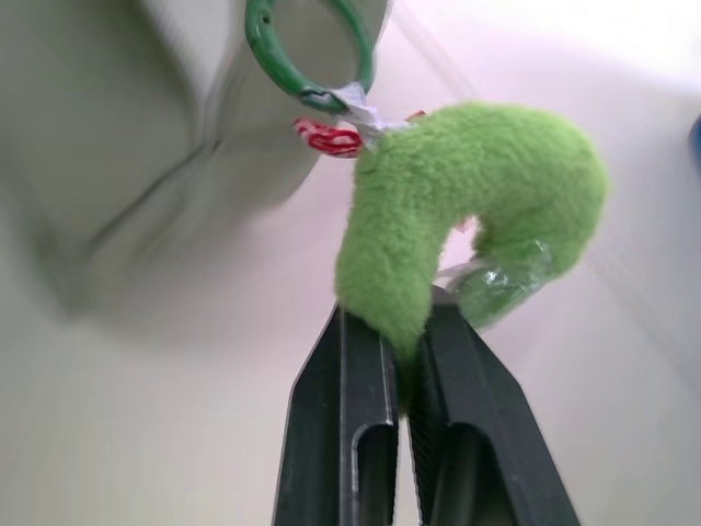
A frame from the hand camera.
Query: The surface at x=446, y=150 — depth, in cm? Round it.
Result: approximately 7 cm
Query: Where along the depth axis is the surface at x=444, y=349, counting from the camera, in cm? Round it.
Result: approximately 7 cm
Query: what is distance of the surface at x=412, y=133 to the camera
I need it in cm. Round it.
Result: approximately 7 cm
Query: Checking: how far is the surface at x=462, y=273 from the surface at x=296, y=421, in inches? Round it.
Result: approximately 2 in
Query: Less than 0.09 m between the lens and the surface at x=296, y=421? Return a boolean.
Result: true
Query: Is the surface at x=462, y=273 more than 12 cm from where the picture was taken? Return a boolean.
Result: false
